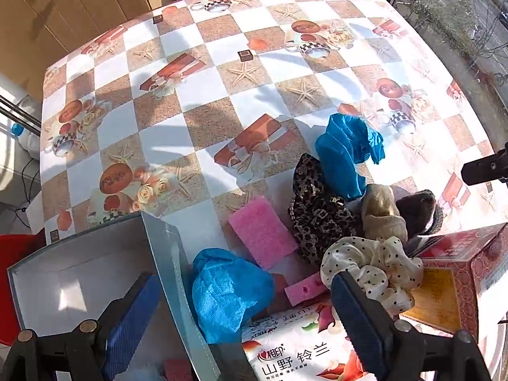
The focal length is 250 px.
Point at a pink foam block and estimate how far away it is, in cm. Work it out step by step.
Position in the image: (256, 223)
Endpoints: (244, 206), (281, 259)
Apparent size = sqrt((281 - 244)^2 + (259 - 206)^2) = 65 px
True size: about 6.7 cm
Distance = focal length * true size / apparent size = 250 * 6.7 / 65 = 25.8 cm
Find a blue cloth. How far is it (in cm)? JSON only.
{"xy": [336, 162], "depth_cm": 22.5}
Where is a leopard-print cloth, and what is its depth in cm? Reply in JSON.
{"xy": [321, 218], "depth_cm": 23.1}
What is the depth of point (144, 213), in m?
0.189
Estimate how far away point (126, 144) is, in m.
0.304
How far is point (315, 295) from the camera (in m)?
0.222
